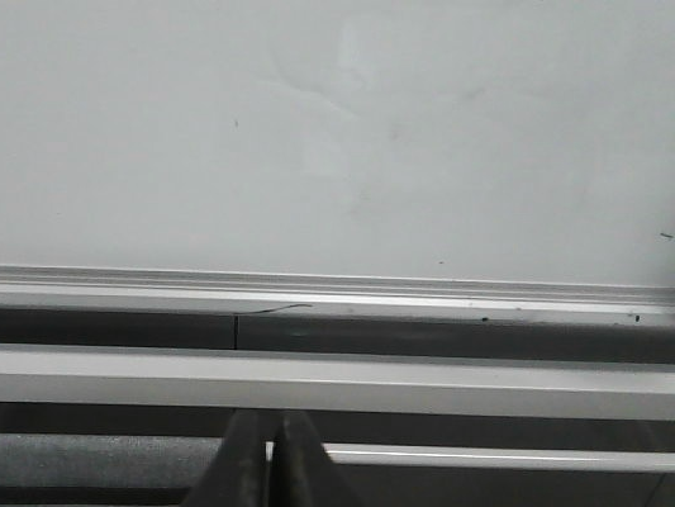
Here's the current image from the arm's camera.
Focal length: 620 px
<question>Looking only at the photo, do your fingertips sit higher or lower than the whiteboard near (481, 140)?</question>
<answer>Lower.</answer>
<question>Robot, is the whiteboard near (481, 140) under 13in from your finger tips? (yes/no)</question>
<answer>Yes.</answer>
